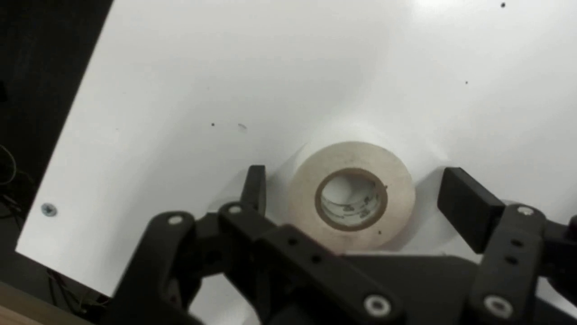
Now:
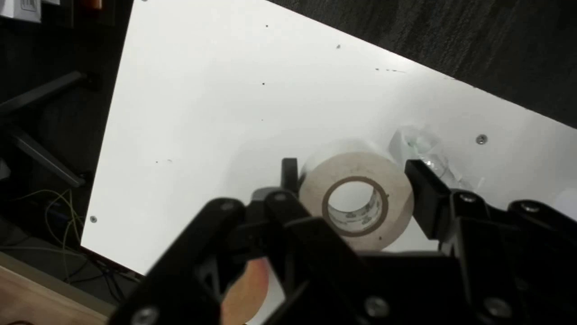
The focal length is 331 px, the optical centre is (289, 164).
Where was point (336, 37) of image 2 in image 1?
out of view
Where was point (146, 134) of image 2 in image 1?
[197, 73]
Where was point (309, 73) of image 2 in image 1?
out of view
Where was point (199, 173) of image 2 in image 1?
[296, 170]
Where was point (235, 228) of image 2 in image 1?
on the gripper
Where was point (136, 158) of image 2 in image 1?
[165, 117]
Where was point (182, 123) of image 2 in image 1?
[288, 65]
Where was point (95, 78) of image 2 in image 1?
out of view
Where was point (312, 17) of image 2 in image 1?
out of view
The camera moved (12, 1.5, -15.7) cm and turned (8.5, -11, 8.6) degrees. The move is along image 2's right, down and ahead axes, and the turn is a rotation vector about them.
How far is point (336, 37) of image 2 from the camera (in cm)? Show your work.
Match in image 1: out of view, so can't triangulate
Estimated depth ≈ 25.9 cm
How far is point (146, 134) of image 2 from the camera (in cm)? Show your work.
Match in image 1: (197, 73)
Lens distortion: small
With the camera's turn undone = (197, 73) rotated by (-8.5, 11, -8.6) degrees = (256, 135)
Shift in x = 256 − 146 = 110 px
Pixels from centre = 256 − 289 = -33 px
Depth = (focal length × move right − pixels from centre × move ahead) / shift = (331 × 12 − (-33) × (-15.7)) / 110 = (3972 − 518.1) / 110 = 3453.9 / 110 = 31.4 cm
